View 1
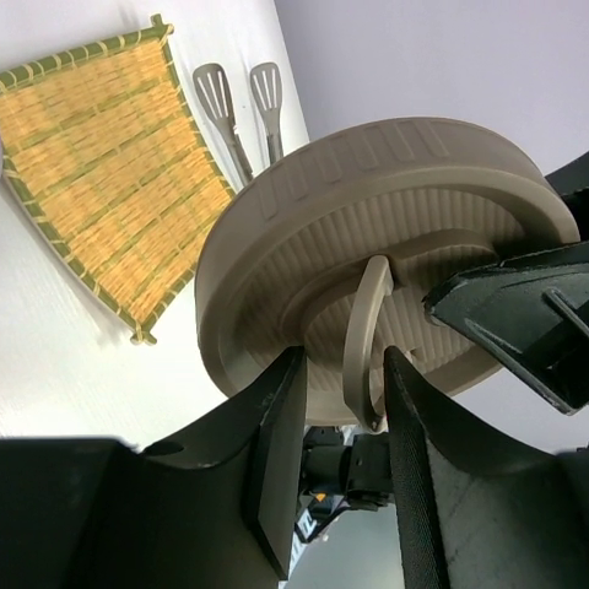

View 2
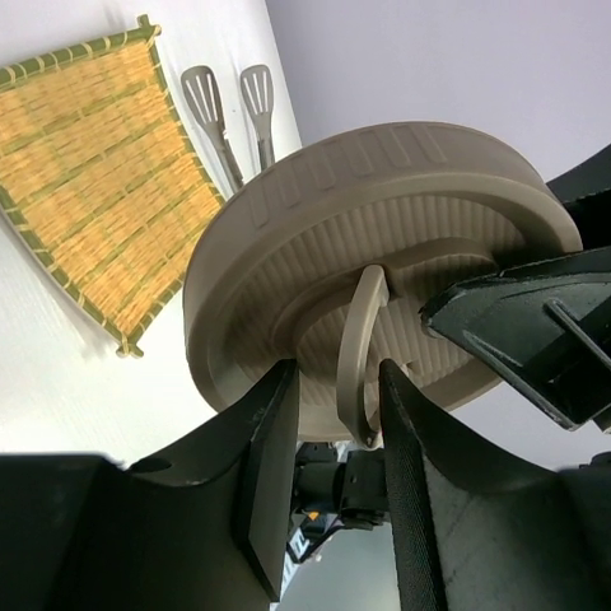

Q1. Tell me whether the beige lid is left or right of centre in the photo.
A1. right

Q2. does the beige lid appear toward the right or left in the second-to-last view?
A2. right

